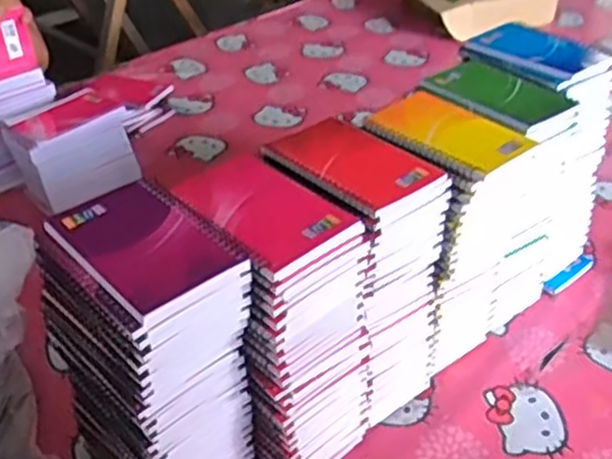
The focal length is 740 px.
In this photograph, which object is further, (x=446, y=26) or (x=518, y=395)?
(x=446, y=26)

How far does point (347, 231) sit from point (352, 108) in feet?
2.536

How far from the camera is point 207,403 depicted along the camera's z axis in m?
0.554

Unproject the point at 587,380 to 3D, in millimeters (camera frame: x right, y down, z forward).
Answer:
(289, 155, 750)

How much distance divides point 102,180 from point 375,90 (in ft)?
1.724

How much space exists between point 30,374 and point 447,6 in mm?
1116

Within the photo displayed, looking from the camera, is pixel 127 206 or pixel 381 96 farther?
pixel 381 96

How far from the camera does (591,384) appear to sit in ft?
2.448

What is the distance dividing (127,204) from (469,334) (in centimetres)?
39.9

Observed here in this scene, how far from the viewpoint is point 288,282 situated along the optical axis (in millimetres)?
501

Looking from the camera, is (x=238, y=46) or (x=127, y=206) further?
(x=238, y=46)

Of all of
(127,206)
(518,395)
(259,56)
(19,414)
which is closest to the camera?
(127,206)

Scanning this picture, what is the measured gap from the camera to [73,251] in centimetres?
49.9

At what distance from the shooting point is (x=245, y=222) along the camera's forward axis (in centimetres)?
52.6

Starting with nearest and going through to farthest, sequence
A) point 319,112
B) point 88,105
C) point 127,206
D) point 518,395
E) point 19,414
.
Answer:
point 127,206 < point 19,414 < point 518,395 < point 88,105 < point 319,112

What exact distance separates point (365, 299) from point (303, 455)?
0.143 m

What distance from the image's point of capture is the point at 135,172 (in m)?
1.044

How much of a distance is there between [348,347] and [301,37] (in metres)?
1.037

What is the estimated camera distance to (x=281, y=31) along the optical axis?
5.032 feet

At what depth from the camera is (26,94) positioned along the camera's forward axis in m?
1.083

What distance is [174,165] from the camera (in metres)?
1.109

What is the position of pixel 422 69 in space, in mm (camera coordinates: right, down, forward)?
(216, -298, 1373)

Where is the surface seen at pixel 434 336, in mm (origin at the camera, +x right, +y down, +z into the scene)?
(124, 103, 706)
